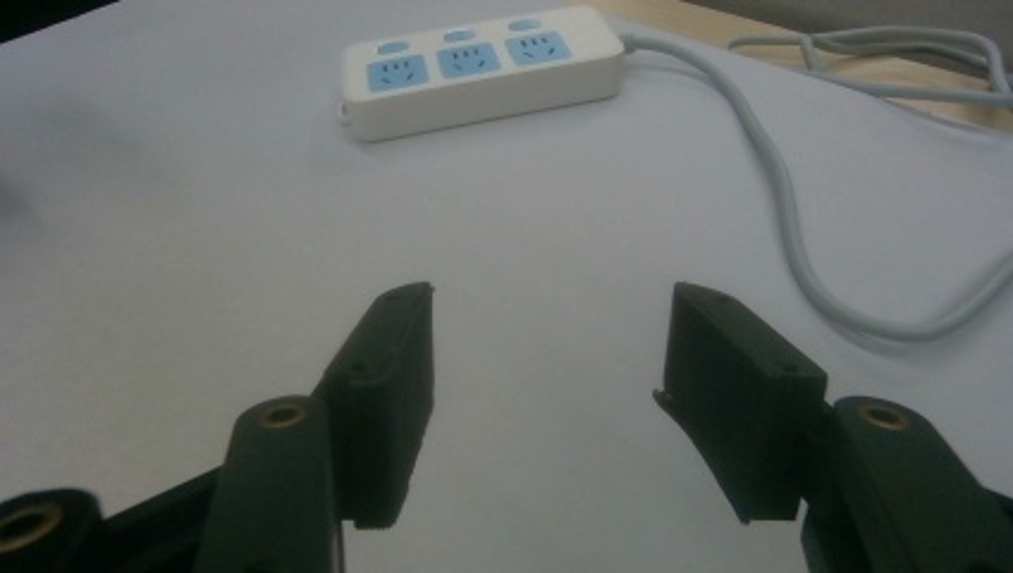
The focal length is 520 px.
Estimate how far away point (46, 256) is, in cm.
26.7
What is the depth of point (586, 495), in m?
0.181
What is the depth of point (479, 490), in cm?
18.4
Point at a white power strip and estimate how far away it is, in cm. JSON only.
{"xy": [498, 68], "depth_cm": 30.0}
